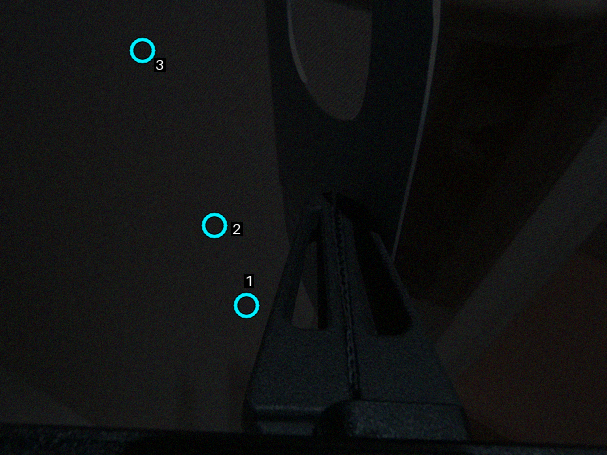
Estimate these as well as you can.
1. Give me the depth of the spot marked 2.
261 mm
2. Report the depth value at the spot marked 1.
308 mm
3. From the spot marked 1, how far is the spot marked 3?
187 mm
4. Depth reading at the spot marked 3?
199 mm
